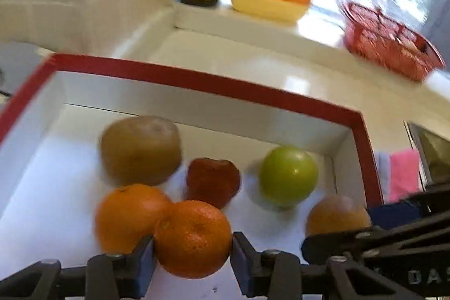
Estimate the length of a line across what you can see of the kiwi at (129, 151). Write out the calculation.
True size ≈ 6.5 cm
Edge pixels: (99, 151), (182, 151)
Size in the image = 182 - 99 = 83 px
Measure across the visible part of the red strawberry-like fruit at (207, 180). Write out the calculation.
True size ≈ 4.2 cm
Edge pixels: (186, 174), (239, 189)
Size in the image = √((239 - 186)² + (189 - 174)²) = 55 px
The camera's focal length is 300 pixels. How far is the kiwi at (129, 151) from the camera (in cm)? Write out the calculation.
Depth = focal length · true size / size in the image = 300 · 6.5 / 83 = 23.5 cm
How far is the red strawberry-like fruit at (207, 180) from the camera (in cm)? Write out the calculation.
Depth = focal length · true size / size in the image = 300 · 4.2 / 55 = 22.9 cm
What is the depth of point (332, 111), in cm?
24.9
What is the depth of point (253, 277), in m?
0.099
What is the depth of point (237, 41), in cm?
47.9
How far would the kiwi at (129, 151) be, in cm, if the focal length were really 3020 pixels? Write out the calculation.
Depth = focal length · true size / size in the image = 3020 · 6.5 / 83 = 236.5 cm
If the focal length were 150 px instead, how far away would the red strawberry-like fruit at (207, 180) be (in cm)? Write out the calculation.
Depth = focal length · true size / size in the image = 150 · 4.2 / 55 = 11.5 cm
